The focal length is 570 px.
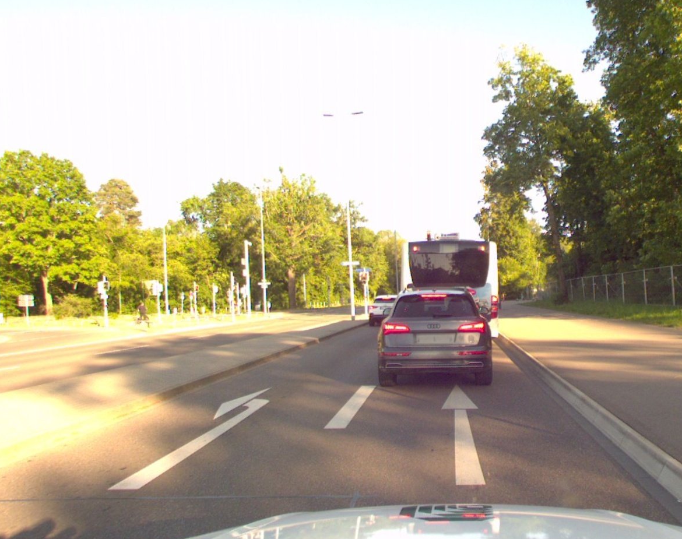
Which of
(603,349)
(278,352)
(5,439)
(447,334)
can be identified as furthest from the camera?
(278,352)

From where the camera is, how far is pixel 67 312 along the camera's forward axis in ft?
257

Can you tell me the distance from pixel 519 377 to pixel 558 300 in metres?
31.8

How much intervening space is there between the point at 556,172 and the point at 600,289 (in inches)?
353

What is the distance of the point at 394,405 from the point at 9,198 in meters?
77.6

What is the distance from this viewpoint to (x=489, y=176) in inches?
1726

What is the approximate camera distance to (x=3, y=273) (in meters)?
78.8

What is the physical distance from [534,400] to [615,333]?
878cm

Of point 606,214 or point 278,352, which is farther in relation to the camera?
point 606,214

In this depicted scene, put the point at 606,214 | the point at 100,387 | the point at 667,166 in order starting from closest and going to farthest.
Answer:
the point at 100,387 < the point at 667,166 < the point at 606,214

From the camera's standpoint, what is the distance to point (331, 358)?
45.0 feet

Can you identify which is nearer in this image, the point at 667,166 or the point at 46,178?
the point at 667,166

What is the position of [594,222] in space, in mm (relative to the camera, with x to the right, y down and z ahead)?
(18257, -3373, 38076)

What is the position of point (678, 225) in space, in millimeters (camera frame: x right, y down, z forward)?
(17050, -2214, 26083)

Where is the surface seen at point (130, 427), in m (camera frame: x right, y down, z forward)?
(-2.39, 1.85, 7.14)

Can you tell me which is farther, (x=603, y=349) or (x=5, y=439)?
(x=603, y=349)

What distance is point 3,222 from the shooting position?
7450 centimetres

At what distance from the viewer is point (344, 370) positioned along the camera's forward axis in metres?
11.5

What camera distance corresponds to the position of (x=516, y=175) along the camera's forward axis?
38324 mm

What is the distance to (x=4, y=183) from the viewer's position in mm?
76947

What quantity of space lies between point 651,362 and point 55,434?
8.59 metres

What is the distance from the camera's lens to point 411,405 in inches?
310

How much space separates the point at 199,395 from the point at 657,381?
6.80 meters
